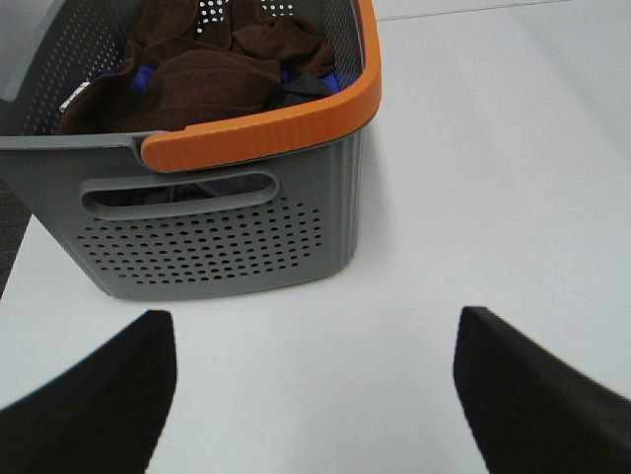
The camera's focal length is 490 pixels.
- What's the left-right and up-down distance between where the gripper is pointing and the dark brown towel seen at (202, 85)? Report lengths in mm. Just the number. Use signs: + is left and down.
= 88, -29
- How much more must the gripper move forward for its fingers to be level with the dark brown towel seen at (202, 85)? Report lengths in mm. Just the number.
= 317
